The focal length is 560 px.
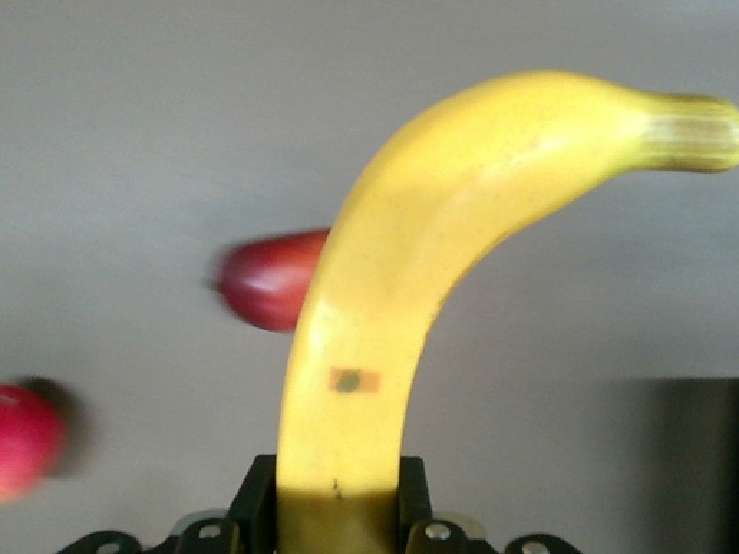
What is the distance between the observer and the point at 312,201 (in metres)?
0.393

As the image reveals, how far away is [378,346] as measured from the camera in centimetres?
12.4

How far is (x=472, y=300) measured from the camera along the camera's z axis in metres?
0.392

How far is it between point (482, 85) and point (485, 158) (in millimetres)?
21

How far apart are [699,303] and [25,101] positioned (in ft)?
1.633

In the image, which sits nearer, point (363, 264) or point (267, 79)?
point (363, 264)

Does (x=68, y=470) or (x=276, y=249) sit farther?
(x=68, y=470)

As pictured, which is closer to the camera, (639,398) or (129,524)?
(639,398)

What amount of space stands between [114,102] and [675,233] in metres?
0.402

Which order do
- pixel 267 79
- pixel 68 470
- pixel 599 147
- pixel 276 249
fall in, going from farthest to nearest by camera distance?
pixel 68 470 → pixel 267 79 → pixel 276 249 → pixel 599 147

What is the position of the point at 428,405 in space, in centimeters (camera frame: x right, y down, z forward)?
(4.3, 9.3, 39.9)

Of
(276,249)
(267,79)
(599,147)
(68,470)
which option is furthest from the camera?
(68,470)

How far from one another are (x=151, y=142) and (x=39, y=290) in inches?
5.47

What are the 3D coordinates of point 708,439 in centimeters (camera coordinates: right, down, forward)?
(24.2, 11.6, 38.9)

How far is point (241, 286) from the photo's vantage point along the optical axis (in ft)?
1.153

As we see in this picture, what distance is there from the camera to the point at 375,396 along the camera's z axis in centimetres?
12.7

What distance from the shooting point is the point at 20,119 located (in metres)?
0.402

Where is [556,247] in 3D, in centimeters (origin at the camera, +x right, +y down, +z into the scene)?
(12.9, -2.0, 38.5)

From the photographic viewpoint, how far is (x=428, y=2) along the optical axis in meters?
0.379

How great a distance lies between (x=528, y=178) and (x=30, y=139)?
405 millimetres

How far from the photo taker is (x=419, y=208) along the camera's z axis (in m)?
0.119

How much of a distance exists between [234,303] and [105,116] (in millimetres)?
169

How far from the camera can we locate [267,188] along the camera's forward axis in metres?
0.394
